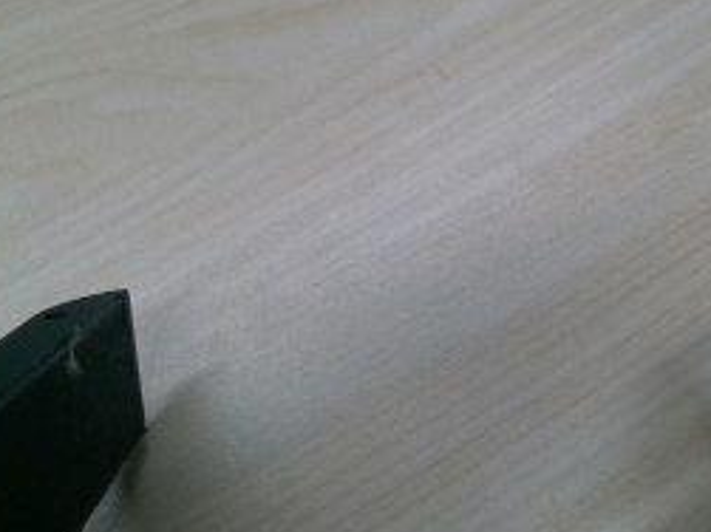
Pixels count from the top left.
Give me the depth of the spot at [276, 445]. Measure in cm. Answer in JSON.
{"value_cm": 9.3}
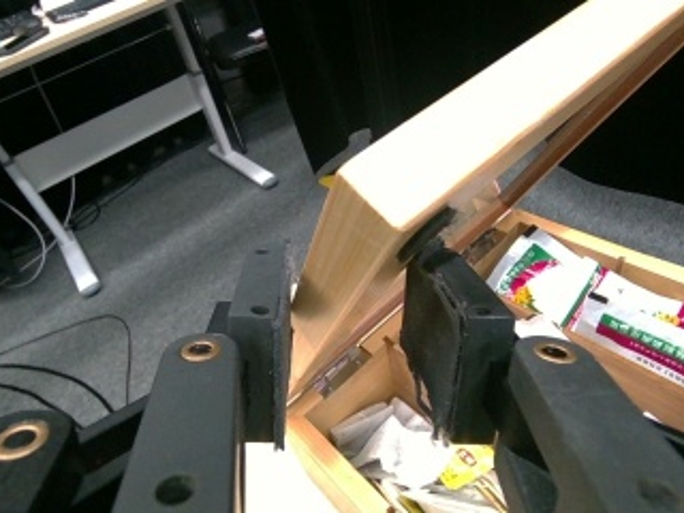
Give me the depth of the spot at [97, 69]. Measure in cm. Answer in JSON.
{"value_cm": 152.8}
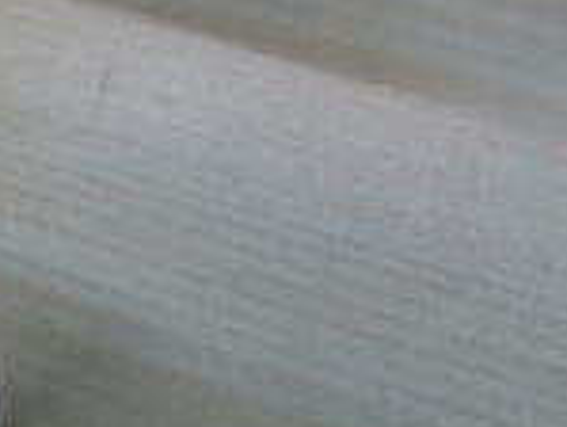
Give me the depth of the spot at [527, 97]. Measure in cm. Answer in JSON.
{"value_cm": 12.2}
